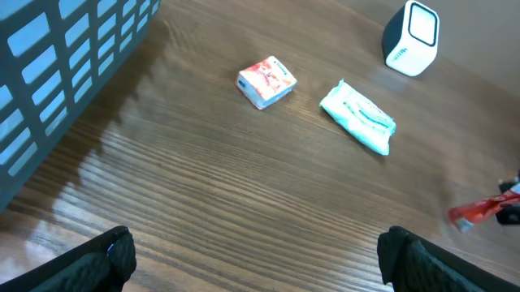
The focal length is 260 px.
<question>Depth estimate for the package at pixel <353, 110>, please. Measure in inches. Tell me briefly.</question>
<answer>The depth of the package at pixel <353, 110> is 15.2 inches.</answer>
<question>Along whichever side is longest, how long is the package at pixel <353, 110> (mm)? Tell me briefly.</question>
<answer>The actual length of the package at pixel <353, 110> is close to 111 millimetres.</answer>
